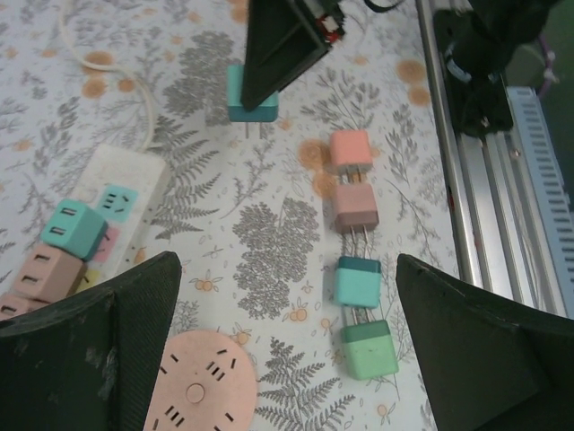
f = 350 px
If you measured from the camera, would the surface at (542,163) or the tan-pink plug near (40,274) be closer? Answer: The tan-pink plug near (40,274).
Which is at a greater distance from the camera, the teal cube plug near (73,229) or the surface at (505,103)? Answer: The surface at (505,103).
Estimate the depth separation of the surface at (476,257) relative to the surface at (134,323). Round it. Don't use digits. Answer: Twenty-six centimetres.
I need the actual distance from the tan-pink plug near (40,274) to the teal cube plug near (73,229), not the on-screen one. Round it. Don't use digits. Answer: Four centimetres.
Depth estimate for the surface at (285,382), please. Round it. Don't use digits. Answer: Thirty-two centimetres.
